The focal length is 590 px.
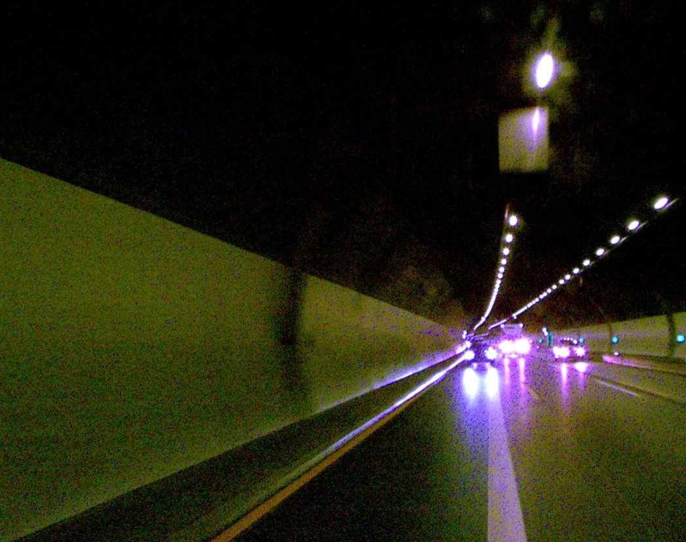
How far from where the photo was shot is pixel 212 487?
7.08m

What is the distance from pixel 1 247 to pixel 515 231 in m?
30.2

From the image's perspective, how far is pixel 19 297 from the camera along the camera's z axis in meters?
5.82

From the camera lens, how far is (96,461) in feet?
20.5

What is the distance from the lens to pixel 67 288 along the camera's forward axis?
636 centimetres

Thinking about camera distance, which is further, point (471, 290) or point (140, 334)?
point (471, 290)

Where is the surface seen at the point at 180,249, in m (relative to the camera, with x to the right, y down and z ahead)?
(-1.88, -0.21, 8.16)

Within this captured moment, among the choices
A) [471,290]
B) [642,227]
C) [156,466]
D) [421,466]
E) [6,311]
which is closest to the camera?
[6,311]

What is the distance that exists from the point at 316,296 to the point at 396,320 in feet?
37.3

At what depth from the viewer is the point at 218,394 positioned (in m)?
8.92

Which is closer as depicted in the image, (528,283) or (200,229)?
(200,229)

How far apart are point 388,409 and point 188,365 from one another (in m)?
7.07

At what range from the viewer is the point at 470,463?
7633mm

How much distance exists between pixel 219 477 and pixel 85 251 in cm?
298

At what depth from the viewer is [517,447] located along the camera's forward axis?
845 centimetres

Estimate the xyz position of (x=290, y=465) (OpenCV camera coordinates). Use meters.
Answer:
(-0.65, 2.62, 8.12)

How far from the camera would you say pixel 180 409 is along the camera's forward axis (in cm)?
793

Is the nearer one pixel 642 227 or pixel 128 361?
pixel 128 361

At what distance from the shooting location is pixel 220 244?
911 cm

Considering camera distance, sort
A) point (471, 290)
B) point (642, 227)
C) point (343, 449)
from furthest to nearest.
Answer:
point (471, 290)
point (642, 227)
point (343, 449)

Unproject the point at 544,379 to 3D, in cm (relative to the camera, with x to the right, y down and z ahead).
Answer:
(789, 414, 2174)

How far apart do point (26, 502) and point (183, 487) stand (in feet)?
6.57

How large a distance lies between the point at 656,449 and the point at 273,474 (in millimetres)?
5202
